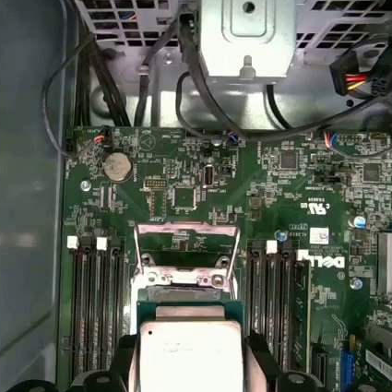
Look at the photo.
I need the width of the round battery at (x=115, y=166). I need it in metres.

0.02m

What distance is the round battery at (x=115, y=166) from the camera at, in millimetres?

262mm

